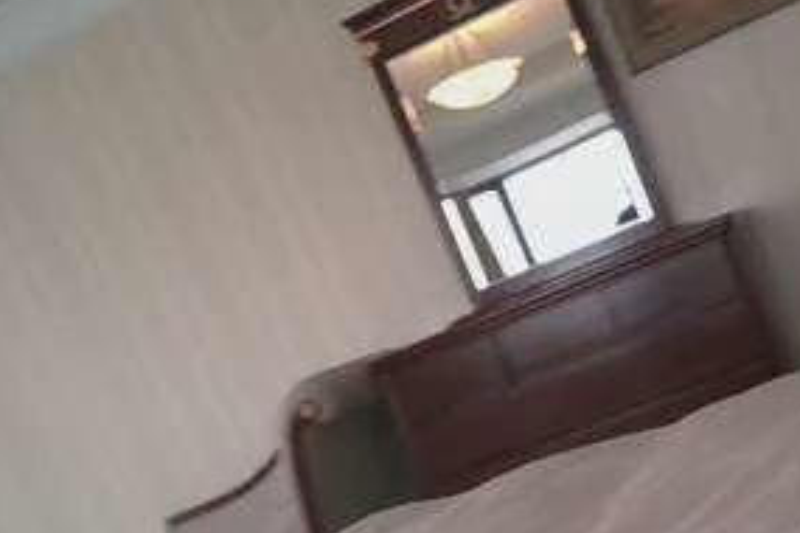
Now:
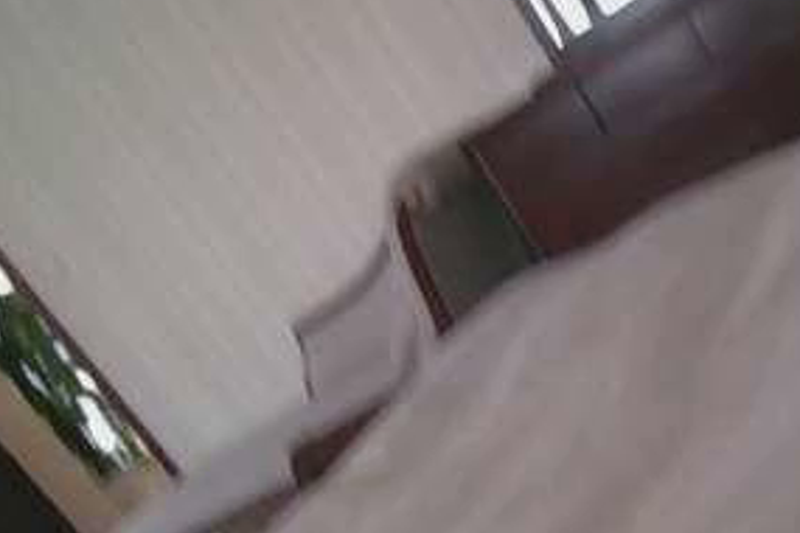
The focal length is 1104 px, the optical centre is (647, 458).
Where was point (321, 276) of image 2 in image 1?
[209, 475]
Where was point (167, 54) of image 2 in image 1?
[103, 241]
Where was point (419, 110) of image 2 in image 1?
[339, 333]
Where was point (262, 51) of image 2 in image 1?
[197, 254]
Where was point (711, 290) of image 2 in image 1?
out of view
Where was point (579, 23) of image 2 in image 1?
[507, 279]
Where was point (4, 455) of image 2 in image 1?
out of view
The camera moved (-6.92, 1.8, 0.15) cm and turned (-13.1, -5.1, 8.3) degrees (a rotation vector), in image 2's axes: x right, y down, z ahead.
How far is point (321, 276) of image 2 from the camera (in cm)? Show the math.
In image 1: (209, 475)
Lens distortion: small
Without the rotation = (209, 475) rotated by (13.1, 5.1, -8.3) degrees = (302, 279)
Shift in x = 302 - 321 = -19 px
Pixels from centre = 302 - 647 = -345 px
Depth = (focal length × move right - pixels from centre × move ahead) / shift = (1104 × (-6.92) - (-345) × 0.15) / (-19) = (-7639.68 - (-51.75)) / (-19) = -7587.93 / (-19) = 399.4 cm
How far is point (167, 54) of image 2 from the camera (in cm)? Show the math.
In image 1: (103, 241)
Lens distortion: small
Without the rotation = (103, 241) rotated by (13.1, 5.1, -8.3) degrees = (146, 56)
Shift in x = 146 - 167 = -21 px
Pixels from centre = 146 - 647 = -501 px
Depth = (focal length × move right - pixels from centre × move ahead) / shift = (1104 × (-6.92) - (-501) × 0.15) / (-21) = (-7639.68 - (-75.15)) / (-21) = -7564.53 / (-21) = 360.2 cm
